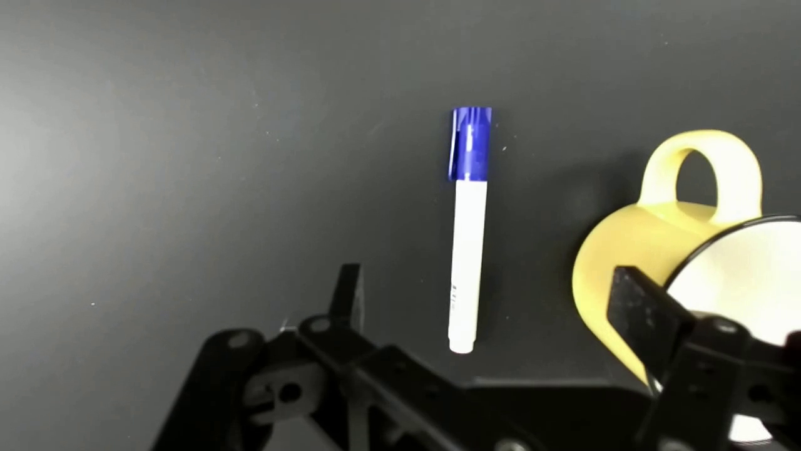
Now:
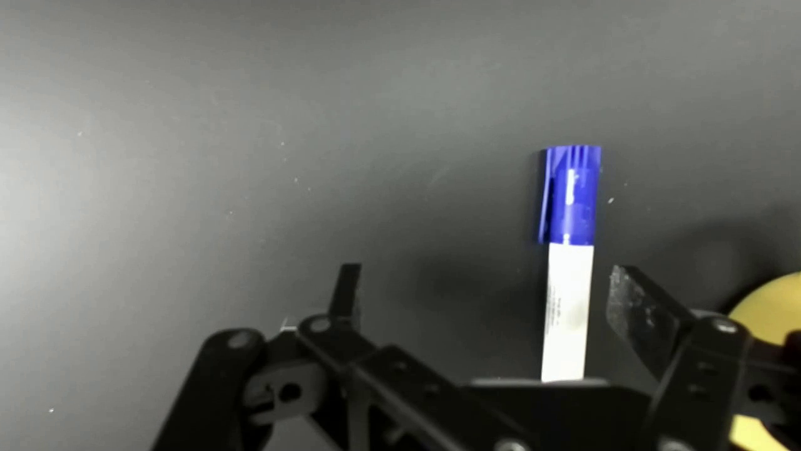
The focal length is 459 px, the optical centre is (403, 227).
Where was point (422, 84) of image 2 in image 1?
[360, 59]
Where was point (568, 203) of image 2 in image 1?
[468, 150]
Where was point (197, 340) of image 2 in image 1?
[198, 252]
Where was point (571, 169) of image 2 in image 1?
[468, 124]
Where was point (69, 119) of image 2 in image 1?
[94, 86]
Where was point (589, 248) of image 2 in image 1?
[484, 183]
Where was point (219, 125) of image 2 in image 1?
[207, 91]
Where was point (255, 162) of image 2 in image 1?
[236, 119]
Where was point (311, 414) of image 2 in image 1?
on the gripper
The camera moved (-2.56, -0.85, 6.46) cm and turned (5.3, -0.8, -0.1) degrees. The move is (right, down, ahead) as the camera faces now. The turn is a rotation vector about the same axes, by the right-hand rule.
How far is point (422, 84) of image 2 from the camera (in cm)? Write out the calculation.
In image 1: (360, 59)
Lens distortion: small
Corrected for the turn = (360, 59) rotated by (-5.3, 0.8, 0.1) degrees = (368, 106)
Shift in x = 368 - 422 = -54 px
Pixels from centre = 368 - 403 = -35 px
Depth = (focal length × move right - pixels from centre × move ahead) / shift = (459 × (-2.56) - (-35) × 6.46) / (-54) = (-1175.04 - (-226.1)) / (-54) = -948.94 / (-54) = 17.6 cm
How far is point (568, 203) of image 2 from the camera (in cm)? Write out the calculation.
In image 1: (468, 150)
Lens distortion: small
Corrected for the turn = (468, 150) rotated by (-5.3, 0.8, 0.1) degrees = (474, 193)
Shift in x = 474 - 568 = -94 px
Pixels from centre = 474 - 403 = 71 px
Depth = (focal length × move right - pixels from centre × move ahead) / shift = (459 × (-2.56) - 71 × 6.46) / (-94) = (-1175.04 - 458.66) / (-94) = -1633.7 / (-94) = 17.4 cm
